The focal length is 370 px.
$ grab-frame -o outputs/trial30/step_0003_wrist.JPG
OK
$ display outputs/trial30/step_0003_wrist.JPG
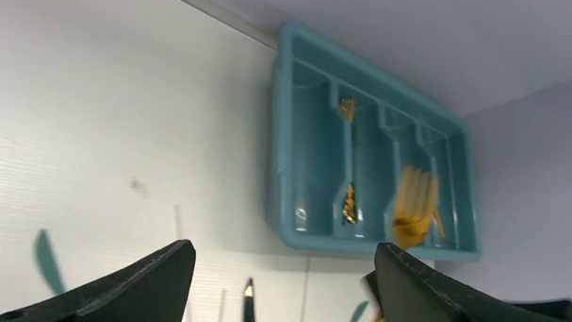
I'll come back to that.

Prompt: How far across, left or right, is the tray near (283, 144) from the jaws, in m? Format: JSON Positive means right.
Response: {"right_m": -0.012}

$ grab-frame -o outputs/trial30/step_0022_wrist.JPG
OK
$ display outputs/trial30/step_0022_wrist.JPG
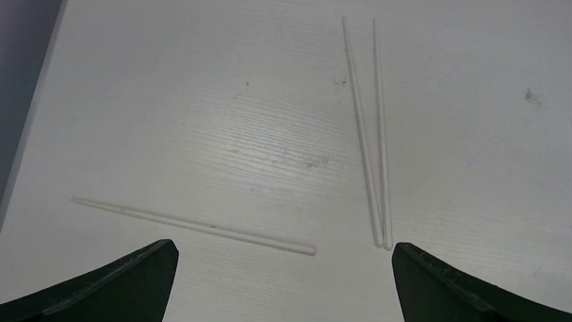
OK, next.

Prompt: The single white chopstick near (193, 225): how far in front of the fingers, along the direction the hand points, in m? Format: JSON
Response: {"result_m": 0.120}

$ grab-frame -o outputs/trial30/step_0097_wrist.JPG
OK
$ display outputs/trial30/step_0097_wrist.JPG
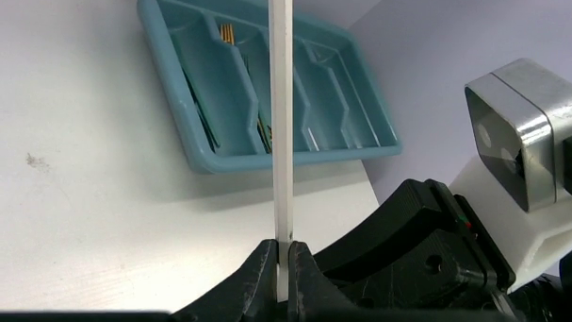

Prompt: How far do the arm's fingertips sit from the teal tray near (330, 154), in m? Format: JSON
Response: {"result_m": 0.435}

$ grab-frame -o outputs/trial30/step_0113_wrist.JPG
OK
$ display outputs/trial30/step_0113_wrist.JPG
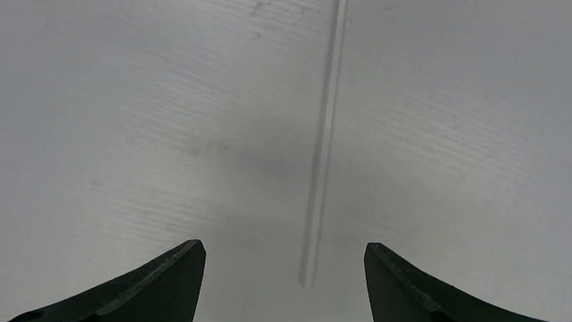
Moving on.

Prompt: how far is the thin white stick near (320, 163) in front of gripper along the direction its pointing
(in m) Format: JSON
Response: {"result_m": 0.070}

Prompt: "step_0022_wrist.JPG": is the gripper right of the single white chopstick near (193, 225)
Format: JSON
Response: {"result": true}

